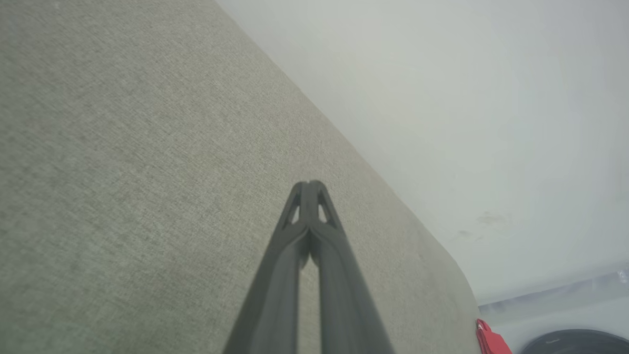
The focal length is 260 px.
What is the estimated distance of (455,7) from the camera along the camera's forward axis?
491mm

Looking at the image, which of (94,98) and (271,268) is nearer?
(271,268)

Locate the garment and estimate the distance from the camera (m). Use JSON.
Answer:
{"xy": [490, 350], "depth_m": 0.463}

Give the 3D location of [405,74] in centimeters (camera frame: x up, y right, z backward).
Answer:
(24.0, 21.3, -58.6)

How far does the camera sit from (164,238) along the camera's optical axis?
0.527 feet

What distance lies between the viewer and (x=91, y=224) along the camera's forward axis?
0.137 metres

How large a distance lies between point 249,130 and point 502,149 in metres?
0.697

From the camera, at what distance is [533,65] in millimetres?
529

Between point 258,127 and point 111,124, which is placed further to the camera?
point 258,127

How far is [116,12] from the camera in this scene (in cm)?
20.6

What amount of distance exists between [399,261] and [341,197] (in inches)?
5.34

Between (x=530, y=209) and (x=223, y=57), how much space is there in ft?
3.098

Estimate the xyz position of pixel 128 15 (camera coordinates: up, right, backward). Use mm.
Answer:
(139, -160, -214)

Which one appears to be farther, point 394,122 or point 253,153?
point 394,122

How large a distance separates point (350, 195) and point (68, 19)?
1.037 feet

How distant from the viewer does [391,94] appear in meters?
0.620

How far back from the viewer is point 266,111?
298 millimetres

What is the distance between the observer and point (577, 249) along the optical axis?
838 mm
